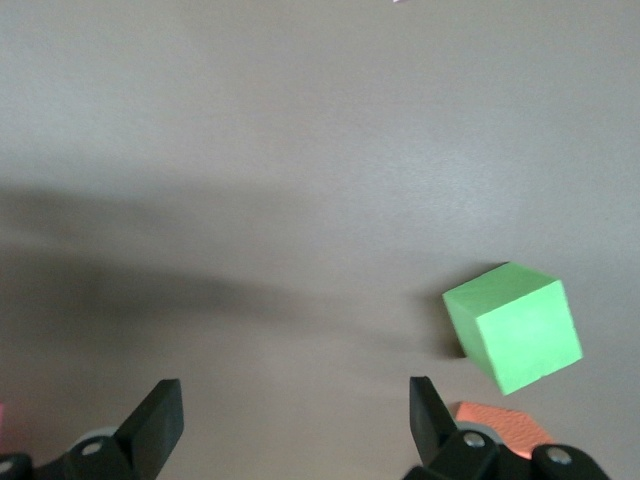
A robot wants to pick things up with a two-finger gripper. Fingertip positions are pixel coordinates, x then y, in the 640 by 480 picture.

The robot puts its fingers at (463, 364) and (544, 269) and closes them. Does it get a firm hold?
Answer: Yes

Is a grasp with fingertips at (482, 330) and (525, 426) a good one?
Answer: No

